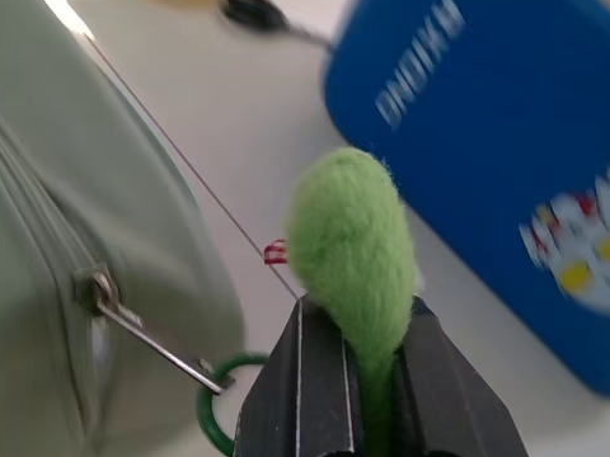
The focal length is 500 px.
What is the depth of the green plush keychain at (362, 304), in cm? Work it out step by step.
Physical size ≈ 4.2 cm
Edges: (329, 152), (389, 425)
Apparent size = sqrt((389 - 329)^2 + (425 - 152)^2) = 280 px
Depth = focal length * physical size / apparent size = 500 * 4.2 / 280 = 7.5 cm
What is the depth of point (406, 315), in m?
0.071
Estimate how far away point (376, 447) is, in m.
0.068
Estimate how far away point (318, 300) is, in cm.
7.4
